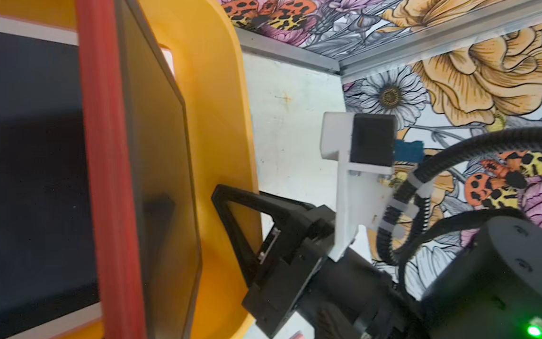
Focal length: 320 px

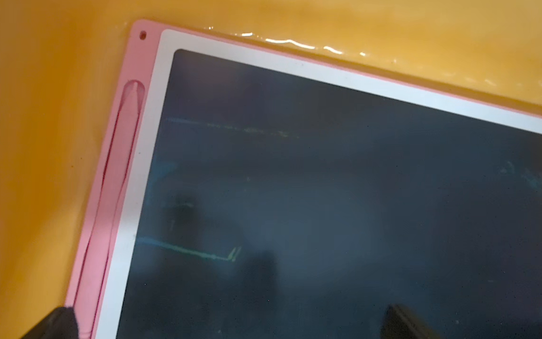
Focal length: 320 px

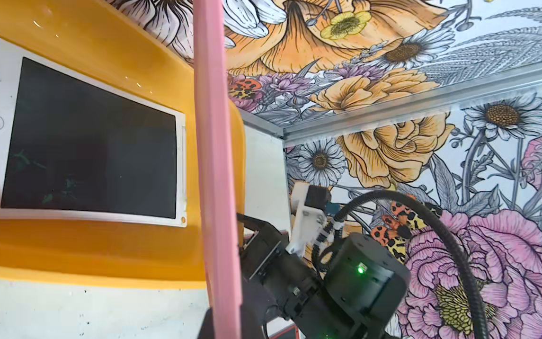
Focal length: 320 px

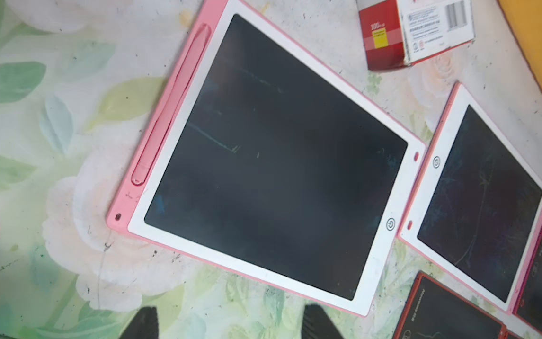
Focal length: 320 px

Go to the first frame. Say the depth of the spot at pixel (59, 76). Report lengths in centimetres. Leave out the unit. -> 20.3
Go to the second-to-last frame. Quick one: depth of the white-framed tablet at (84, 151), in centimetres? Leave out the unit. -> 31.9
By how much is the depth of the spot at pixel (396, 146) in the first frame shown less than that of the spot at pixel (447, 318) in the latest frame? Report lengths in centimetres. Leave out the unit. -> 21.6
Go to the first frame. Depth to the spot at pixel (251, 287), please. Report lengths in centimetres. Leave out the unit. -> 22.5
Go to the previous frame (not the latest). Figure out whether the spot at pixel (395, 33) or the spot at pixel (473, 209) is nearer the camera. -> spot at pixel (395, 33)
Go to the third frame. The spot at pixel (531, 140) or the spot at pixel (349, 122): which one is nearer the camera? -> spot at pixel (531, 140)
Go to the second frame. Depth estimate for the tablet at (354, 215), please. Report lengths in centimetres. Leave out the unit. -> 17.3
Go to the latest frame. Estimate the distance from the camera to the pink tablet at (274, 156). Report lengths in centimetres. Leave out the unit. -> 28.0
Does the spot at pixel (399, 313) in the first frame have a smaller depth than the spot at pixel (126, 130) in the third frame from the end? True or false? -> false
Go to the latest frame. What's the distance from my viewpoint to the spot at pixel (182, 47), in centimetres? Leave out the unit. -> 22.9
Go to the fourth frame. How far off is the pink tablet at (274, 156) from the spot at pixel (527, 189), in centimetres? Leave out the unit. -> 42.7
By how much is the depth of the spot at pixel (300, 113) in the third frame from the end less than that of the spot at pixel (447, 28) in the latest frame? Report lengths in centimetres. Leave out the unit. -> 14.5
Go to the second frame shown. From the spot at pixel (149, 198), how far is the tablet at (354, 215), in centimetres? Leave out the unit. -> 10.4
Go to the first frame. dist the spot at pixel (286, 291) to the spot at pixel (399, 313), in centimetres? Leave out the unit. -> 6.8
